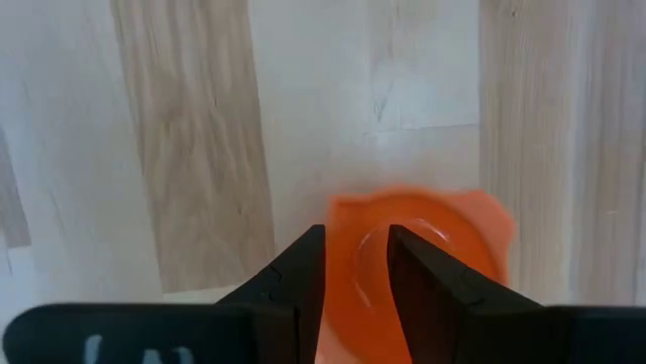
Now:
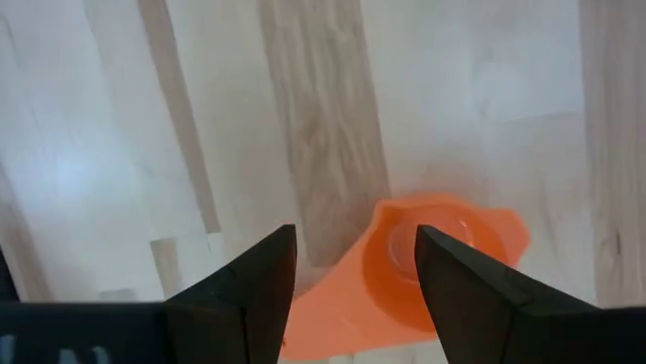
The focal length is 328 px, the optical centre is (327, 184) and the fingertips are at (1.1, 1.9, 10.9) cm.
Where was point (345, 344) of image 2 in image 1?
out of view
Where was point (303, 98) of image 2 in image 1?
[162, 72]
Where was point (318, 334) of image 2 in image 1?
out of view
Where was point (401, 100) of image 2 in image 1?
[287, 88]
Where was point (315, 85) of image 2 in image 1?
[179, 56]
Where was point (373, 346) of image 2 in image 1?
out of view
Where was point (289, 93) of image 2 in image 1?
[142, 63]
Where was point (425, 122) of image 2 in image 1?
[314, 118]
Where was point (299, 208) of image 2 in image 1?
[152, 217]
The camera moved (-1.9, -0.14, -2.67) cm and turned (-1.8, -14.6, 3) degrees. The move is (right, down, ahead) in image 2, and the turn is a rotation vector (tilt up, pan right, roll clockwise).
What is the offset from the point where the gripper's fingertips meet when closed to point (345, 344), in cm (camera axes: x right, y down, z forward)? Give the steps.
Match in image 1: out of view, so can't triangulate
Depth by eye: about 16.4 cm
Right of the camera = (x - centre x) * depth / focal length = (345 - 327) * 16.4 / 328 = 0.9 cm
Down from the camera = (y - centre y) * depth / focal length = (344 - 184) * 16.4 / 328 = 8.0 cm
From the fingertips = (right, down, depth) - fingertips = (0.9, 8.0, 16.4) - (1.1, 1.9, 10.9) = (-0.2, 6.1, 5.5) cm
If I closed now, would that point be between the fingertips? no
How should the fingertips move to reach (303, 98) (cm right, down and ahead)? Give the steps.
Match in image 1: (162, 72)
Lens distortion: small
Without the rotation = (162, 72) rotated by (1.8, 14.6, -3) degrees = (250, 77)
Shift in x = 250 - 303 = -53 px
Pixels from centre = 250 - 327 = -77 px
Depth = (focal length * move right - pixels from centre * move ahead) / shift = (328 * (-1.9) - (-77) * (-2.67)) / (-53) = (-623.2 - 205.59) / (-53) = -828.79 / (-53) = 15.6 cm
Right of the camera = (x - centre x) * depth / focal length = (303 - 327) * 15.6 / 328 = -1.1 cm
Down from the camera = (y - centre y) * depth / focal length = (98 - 184) * 15.6 / 328 = -4.1 cm
From the fingertips = (right, down, depth) - fingertips = (-1.1, -4.1, 15.6) - (1.1, 1.9, 10.9) = (-2.2, -6.0, 4.7) cm
If I closed now, would that point be between the fingertips? no
